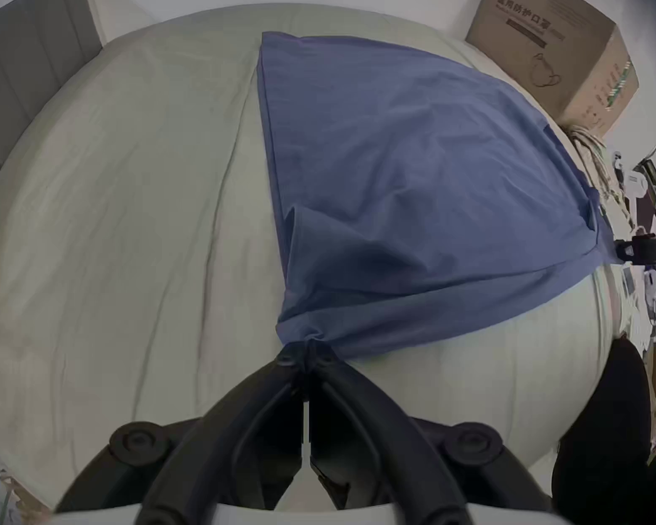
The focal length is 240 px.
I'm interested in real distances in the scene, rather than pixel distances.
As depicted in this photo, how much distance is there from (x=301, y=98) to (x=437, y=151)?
159mm

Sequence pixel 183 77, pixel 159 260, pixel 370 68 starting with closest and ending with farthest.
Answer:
1. pixel 159 260
2. pixel 183 77
3. pixel 370 68

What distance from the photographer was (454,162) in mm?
227

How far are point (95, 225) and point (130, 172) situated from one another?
0.193 ft

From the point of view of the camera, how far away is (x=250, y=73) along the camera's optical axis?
23.1 cm

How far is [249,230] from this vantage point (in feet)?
0.533

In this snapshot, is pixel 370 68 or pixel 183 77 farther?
pixel 370 68

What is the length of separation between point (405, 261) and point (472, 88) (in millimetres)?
434

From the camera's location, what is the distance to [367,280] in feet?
0.582

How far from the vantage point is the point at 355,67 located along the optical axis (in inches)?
10.63

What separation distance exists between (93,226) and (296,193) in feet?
0.603

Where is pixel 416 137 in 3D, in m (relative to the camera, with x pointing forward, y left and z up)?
(0.226, -0.099, 0.133)

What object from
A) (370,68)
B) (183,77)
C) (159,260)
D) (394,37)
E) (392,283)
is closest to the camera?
(159,260)

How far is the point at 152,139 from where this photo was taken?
0.173m

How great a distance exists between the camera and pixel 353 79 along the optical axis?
0.829 ft

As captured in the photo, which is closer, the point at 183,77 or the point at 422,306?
the point at 422,306

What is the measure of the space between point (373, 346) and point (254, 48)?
1.458 feet

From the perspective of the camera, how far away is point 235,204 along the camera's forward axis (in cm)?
16.5

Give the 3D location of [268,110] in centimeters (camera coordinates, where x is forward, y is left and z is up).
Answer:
(20.4, 5.8, 15.4)

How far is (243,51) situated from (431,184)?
1.136 ft

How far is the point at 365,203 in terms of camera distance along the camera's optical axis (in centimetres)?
19.3

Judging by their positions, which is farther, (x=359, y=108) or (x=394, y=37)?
(x=394, y=37)

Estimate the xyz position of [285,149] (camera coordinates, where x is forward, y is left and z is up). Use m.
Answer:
(0.190, 0.036, 0.099)
